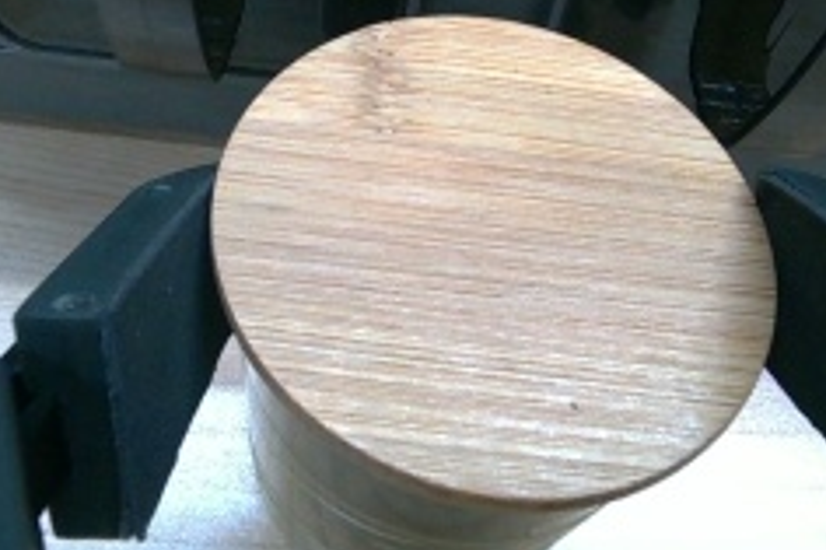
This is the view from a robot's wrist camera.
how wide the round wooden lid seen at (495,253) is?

5.6 cm

